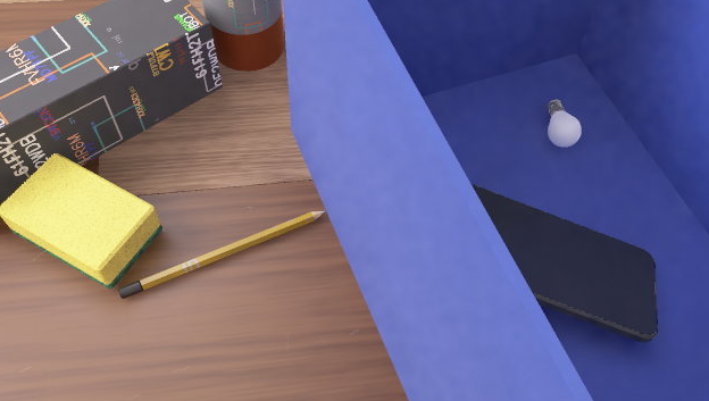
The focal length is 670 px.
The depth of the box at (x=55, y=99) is 44 cm.
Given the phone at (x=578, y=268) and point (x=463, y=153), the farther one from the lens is point (x=463, y=153).
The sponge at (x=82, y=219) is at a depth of 44 cm.
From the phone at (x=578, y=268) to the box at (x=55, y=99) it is 36 cm.
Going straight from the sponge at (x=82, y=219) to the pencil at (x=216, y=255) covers 9 cm.
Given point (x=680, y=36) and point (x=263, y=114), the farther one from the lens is point (x=263, y=114).
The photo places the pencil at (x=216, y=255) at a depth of 46 cm.
